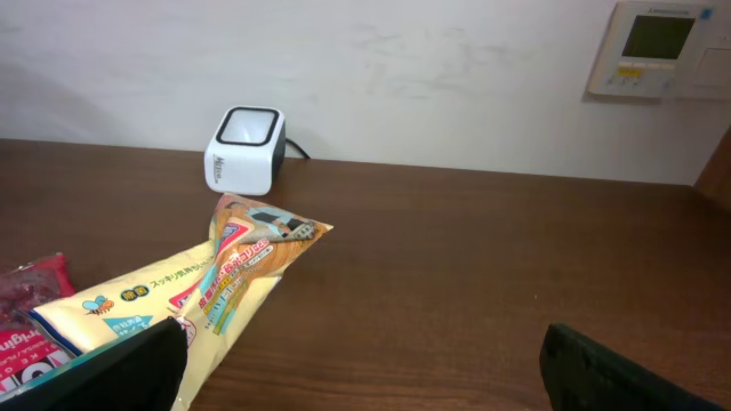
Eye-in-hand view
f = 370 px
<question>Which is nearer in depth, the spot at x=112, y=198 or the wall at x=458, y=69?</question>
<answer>spot at x=112, y=198</answer>
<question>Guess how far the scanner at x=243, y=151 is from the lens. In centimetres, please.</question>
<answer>48</answer>
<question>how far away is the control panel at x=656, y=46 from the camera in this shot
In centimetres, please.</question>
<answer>52</answer>
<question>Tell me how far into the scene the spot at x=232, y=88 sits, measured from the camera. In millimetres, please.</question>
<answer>572</answer>
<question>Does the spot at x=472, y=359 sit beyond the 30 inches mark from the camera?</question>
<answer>no</answer>
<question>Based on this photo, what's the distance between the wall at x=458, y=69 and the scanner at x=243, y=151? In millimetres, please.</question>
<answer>332</answer>
